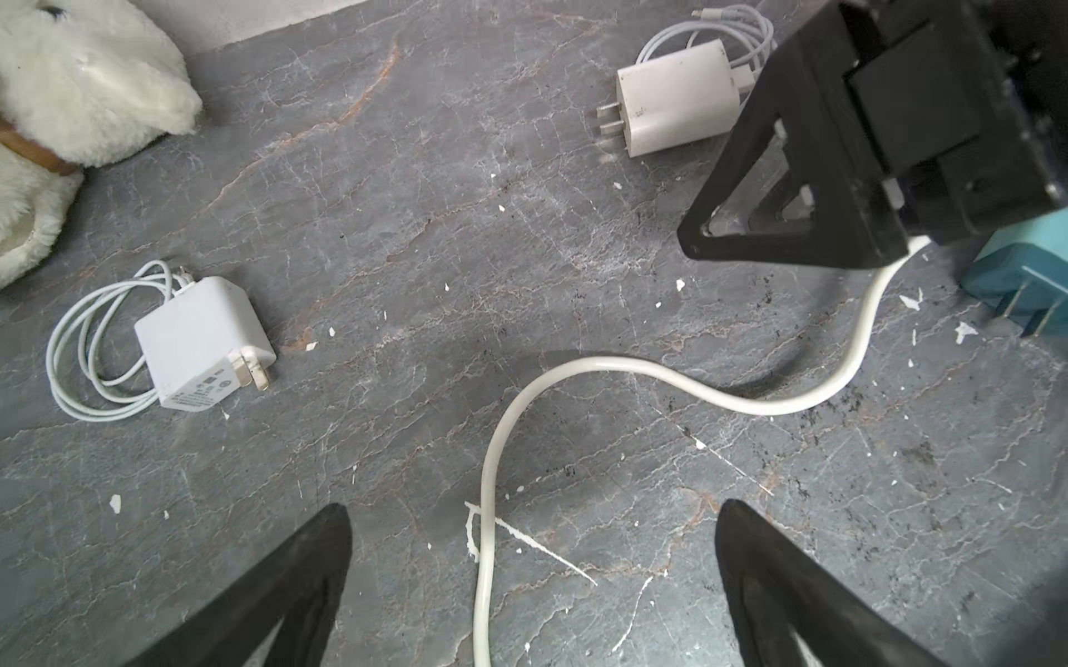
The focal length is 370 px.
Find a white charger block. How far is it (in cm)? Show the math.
Location: (202, 337)
Edge pixels: (185, 290), (224, 396)
Apparent size = sqrt((224 - 185)^2 + (396 - 290)^2) = 113 px
Real size: about 6.0 cm
Depth = focal length * real size / apparent size = 370 * 6.0 / 113 = 19.6 cm
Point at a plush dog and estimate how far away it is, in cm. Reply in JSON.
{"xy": [94, 79], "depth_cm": 20.4}
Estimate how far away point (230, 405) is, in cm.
21.7
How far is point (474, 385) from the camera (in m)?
0.203
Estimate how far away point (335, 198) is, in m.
0.253
